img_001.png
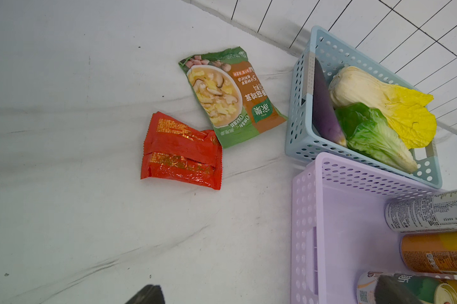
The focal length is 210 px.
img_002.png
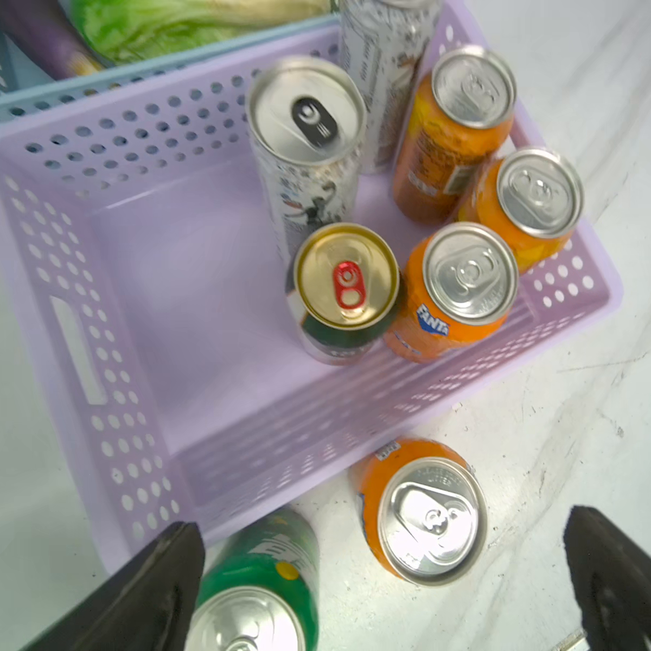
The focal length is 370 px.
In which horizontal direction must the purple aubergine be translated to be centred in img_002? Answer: Right.
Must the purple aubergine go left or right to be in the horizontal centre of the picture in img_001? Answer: Left.
